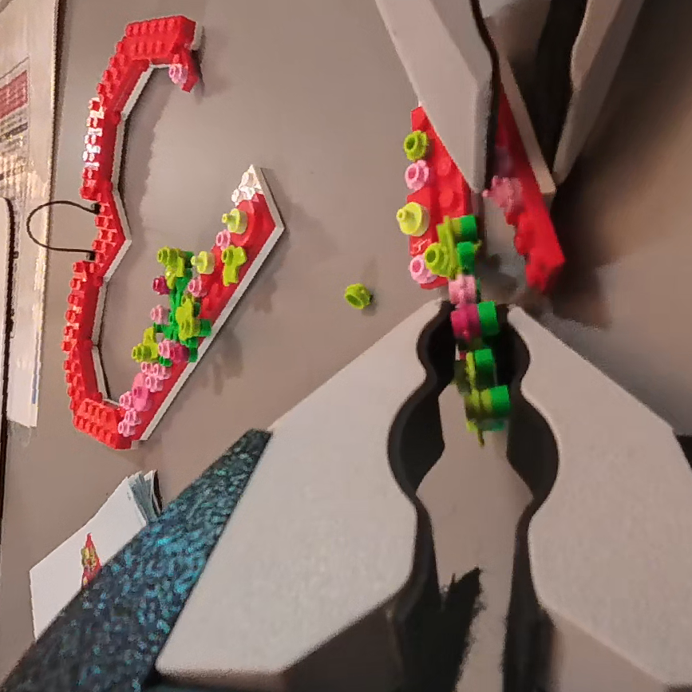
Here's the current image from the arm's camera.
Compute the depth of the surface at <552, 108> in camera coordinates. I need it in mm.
About 124 mm
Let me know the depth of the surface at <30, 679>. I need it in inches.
About 2.7 in
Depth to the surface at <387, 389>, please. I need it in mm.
About 105 mm
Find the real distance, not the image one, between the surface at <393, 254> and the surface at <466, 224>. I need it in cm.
About 4.6 cm
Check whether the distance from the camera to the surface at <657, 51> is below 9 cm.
No
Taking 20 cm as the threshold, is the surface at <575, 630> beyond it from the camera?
No
